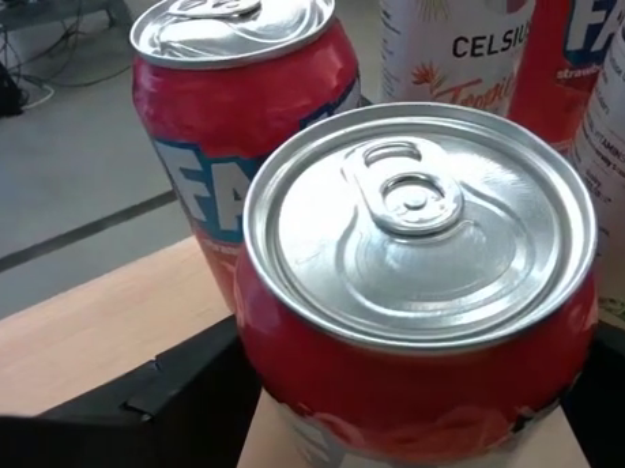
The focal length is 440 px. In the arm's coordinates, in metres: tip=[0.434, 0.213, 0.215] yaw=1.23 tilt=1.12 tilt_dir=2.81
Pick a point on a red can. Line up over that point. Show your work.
Red can: at (413, 299)
Where the gripper would land: (408, 325)
Gap right in the picture ≈ -0.003 m
Gap up in the picture ≈ -0.024 m (measured in the arm's xy plane; from this camera angle, the point appears above the landing spot)
Picture right, in the arm's axes = (cos(yaw), sin(yaw)) = (cos(1.23), sin(1.23)) = (0.334, 0.942)
Picture up, in the arm's axes = (-sin(yaw), cos(yaw)) = (-0.942, 0.334)
Move = gap right × picture right + gap up × picture up = -0.003 × (0.334, 0.942) + (-0.024) × (-0.942, 0.334) = (0.022, -0.011) m
New position = tip + move = (0.434, 0.213) + (0.022, -0.011) = (0.456, 0.202) m
Length of the move = √(0.022² + (-0.011)²) = 0.025 m
Lined up before moving (within 0.02 m)? 0.025 ≥ 0.02, so no
